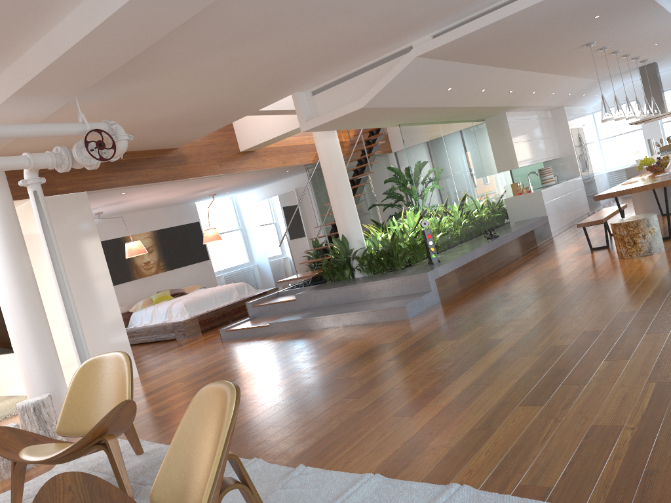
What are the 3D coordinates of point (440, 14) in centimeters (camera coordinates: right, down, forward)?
(92, -207, 506)

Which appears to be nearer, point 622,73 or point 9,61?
point 9,61

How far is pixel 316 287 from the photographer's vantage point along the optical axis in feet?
26.6

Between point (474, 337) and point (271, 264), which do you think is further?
point (271, 264)

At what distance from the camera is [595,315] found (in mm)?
4426

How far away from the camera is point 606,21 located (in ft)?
20.5

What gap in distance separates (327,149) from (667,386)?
5.69 meters

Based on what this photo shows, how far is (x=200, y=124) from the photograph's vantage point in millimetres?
6853

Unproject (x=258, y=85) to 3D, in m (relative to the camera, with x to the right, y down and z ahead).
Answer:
(-0.77, -1.66, 5.82)

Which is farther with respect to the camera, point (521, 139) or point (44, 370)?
point (521, 139)

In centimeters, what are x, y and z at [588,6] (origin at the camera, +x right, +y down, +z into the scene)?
(234, -227, 538)

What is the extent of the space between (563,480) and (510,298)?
3683 millimetres

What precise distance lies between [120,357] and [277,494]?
1585 mm

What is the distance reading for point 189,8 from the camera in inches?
134

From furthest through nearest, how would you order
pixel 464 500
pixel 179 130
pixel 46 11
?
pixel 179 130 → pixel 46 11 → pixel 464 500

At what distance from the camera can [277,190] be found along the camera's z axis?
42.3 feet

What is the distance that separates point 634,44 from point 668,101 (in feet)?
19.4

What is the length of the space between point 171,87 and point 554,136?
904 centimetres

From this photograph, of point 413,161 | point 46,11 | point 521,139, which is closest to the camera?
point 46,11

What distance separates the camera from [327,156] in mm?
7886

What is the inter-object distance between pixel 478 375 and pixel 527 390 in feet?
1.66

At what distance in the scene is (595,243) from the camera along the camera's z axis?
7.89m

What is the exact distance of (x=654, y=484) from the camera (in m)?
2.07
